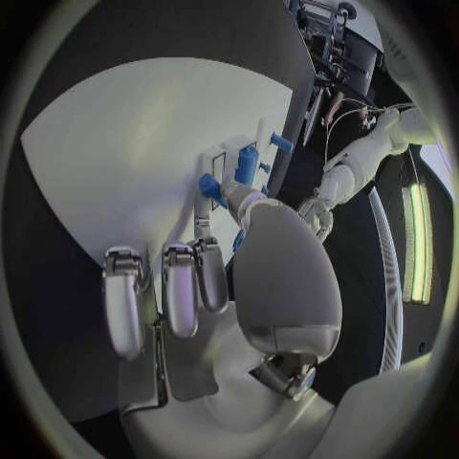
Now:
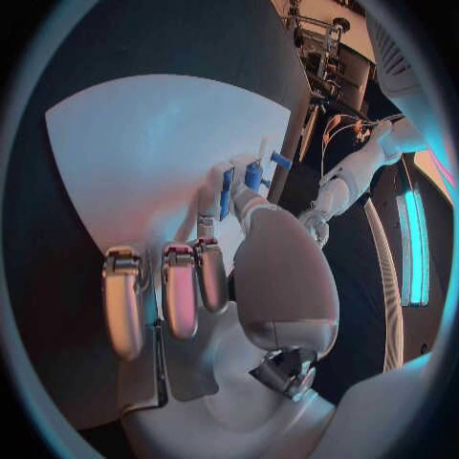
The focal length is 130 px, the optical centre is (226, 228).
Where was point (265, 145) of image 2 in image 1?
[263, 127]
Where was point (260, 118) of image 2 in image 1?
[257, 97]
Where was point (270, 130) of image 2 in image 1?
[268, 111]
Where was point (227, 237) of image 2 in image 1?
[223, 225]
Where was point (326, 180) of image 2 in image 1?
[330, 166]
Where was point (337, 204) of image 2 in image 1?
[341, 192]
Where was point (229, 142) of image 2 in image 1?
[220, 125]
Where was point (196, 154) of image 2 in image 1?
[179, 140]
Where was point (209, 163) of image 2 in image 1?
[197, 149]
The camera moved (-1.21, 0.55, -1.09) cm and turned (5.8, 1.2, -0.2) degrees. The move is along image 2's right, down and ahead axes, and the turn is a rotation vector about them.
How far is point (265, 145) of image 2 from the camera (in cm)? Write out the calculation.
Same point in image 1: (263, 127)
Lens distortion: too large to triangulate
Estimated depth ≈ 21.0 cm
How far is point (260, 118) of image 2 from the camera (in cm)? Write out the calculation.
Same point in image 1: (257, 97)
Lens distortion: too large to triangulate
Estimated depth ≈ 16.0 cm
